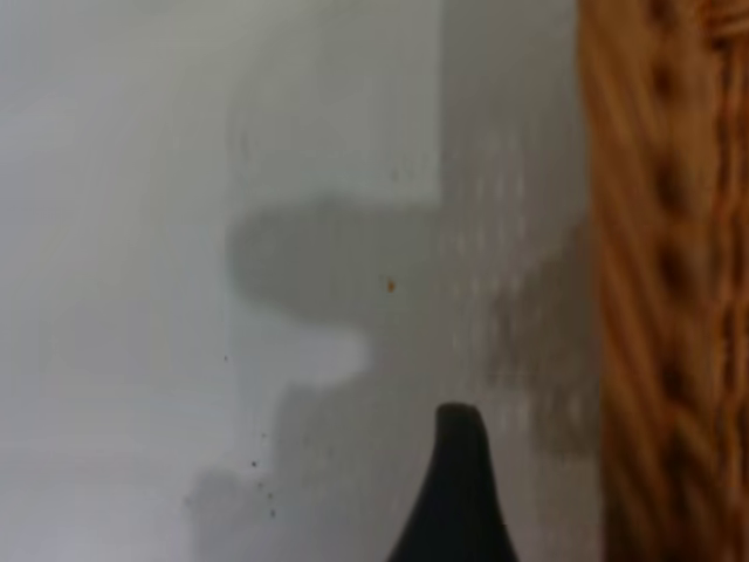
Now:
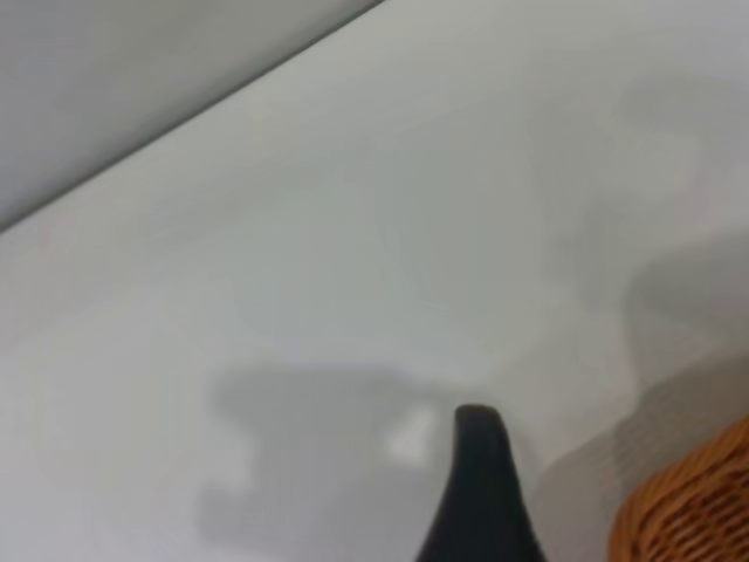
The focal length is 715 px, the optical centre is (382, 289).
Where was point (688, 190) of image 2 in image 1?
out of view
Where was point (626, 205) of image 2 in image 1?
out of view
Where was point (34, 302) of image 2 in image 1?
out of view
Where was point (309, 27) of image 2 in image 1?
out of view
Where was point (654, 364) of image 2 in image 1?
out of view
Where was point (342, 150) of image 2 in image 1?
out of view
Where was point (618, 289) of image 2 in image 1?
out of view
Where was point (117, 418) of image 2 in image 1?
out of view
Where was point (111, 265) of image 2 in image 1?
out of view
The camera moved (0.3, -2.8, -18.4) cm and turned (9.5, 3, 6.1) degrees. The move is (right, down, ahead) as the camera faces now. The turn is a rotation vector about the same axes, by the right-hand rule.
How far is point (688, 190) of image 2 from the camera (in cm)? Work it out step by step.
Match in image 1: out of view, so can't triangulate
Depth ≈ 40.3 cm
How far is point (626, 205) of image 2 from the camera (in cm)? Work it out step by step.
Match in image 1: out of view, so can't triangulate
Depth ≈ 39.9 cm
